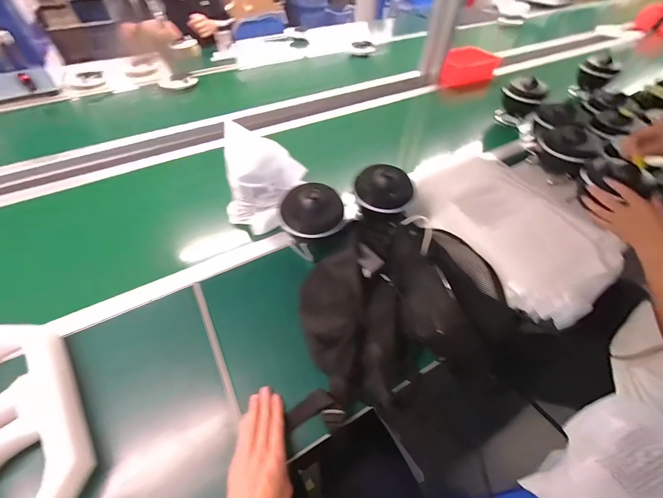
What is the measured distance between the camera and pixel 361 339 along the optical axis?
1.402 ft

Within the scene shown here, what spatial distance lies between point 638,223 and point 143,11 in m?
1.71

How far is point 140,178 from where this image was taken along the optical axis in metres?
1.60

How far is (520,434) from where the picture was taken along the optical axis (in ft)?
2.71

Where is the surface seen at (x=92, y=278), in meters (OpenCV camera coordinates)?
(-1.160, 0.143, 1.371)

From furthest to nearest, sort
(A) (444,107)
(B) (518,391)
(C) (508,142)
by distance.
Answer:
(A) (444,107)
(C) (508,142)
(B) (518,391)

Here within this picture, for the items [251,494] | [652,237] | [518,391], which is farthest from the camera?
[518,391]

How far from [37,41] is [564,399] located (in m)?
1.98

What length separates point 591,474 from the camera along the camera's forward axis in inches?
11.04

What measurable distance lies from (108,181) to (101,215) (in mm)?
204

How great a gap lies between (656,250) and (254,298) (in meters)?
0.85

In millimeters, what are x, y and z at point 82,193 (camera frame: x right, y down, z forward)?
(-1145, -254, 1298)

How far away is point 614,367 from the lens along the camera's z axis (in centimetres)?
59.5

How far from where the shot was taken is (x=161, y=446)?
443 millimetres

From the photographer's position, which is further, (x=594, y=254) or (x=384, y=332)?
(x=594, y=254)

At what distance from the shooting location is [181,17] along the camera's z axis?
1275 millimetres

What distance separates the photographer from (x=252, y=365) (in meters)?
0.70

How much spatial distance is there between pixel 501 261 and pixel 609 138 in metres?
0.51

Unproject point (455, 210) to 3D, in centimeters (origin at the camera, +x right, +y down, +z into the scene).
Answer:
(28.2, -8.8, 64.1)

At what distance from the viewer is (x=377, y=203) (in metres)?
0.57

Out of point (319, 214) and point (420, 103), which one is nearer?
point (319, 214)

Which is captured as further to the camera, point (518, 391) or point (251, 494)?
point (518, 391)

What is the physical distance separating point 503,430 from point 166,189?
2.02 metres
